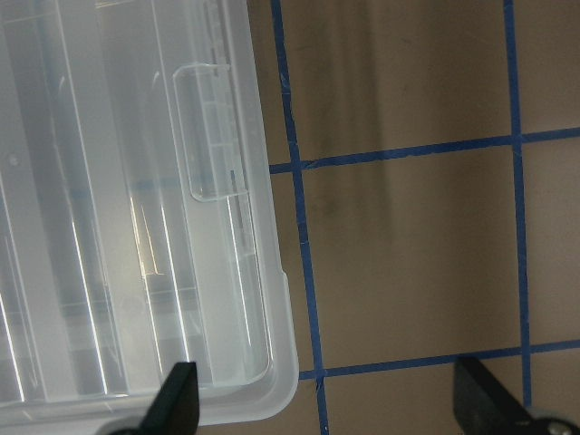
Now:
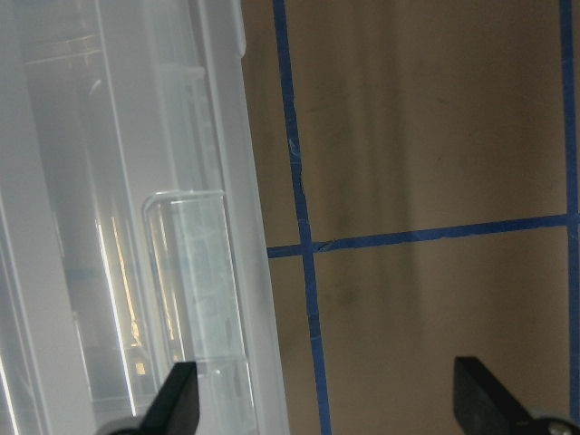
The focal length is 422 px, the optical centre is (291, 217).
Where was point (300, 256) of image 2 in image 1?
[290, 173]
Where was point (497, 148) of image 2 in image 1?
[452, 79]
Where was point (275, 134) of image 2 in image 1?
[269, 69]
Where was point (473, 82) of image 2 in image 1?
[431, 25]
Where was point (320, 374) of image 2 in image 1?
[308, 275]
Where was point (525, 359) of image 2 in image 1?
[480, 261]
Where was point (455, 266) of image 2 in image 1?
[419, 180]
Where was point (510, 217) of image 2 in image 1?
[464, 138]
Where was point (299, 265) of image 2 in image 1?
[290, 181]
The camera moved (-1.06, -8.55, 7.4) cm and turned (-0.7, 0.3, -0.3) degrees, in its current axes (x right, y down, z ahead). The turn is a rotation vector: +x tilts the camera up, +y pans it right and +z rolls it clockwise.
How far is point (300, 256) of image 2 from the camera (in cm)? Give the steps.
Match in image 1: (290, 173)
Lens distortion: small
With the camera's turn undone = (290, 173) rotated by (0.7, -0.3, 0.3) degrees = (288, 168)
Shift in y = 168 - 256 = -88 px
Pixels from centre = 168 - 217 = -49 px
Depth = (focal length · move down - pixels from centre · move ahead) / shift = (422 · (-8.55) - (-49) · 7.4) / (-88) = (-3608.1 - (-362.6)) / (-88) = -3245.5 / (-88) = 36.9 cm
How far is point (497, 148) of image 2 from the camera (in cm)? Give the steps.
Match in image 1: (452, 79)
Lens distortion: small
With the camera's turn undone = (452, 79) rotated by (0.7, -0.3, 0.3) degrees = (451, 74)
Shift in y = 74 - 148 = -74 px
Pixels from centre = 74 - 217 = -143 px
Depth = (focal length · move down - pixels from centre · move ahead) / shift = (422 · (-8.55) - (-143) · 7.4) / (-74) = (-3608.1 - (-1058.2)) / (-74) = -2549.9 / (-74) = 34.5 cm
